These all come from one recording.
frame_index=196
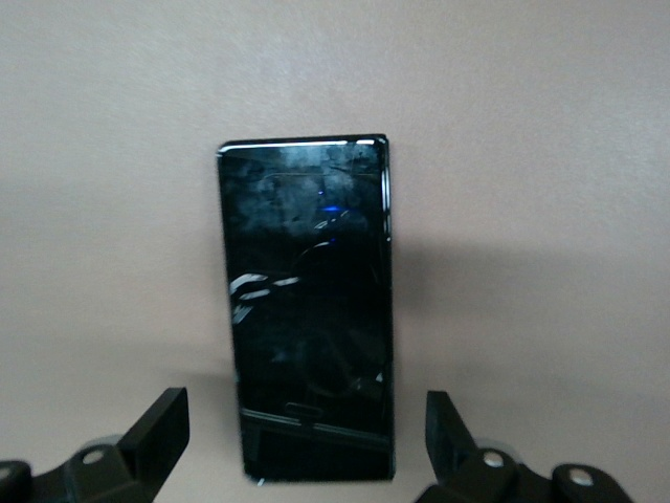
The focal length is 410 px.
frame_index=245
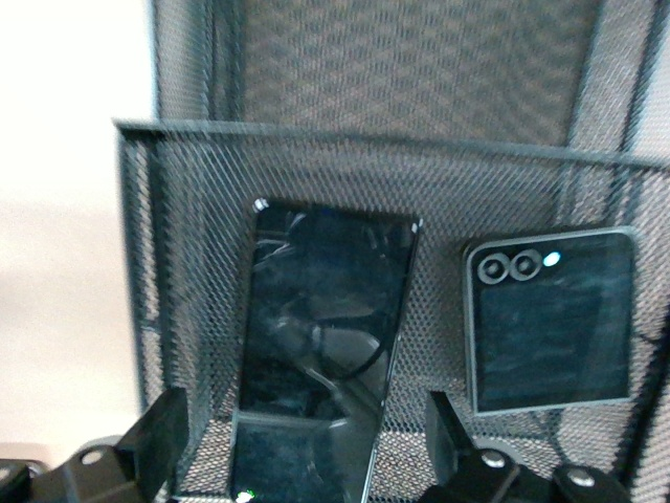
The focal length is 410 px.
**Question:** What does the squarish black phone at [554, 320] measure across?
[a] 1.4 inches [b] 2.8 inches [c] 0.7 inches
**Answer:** b

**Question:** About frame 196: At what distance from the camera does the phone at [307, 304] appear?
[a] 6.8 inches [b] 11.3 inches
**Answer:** a

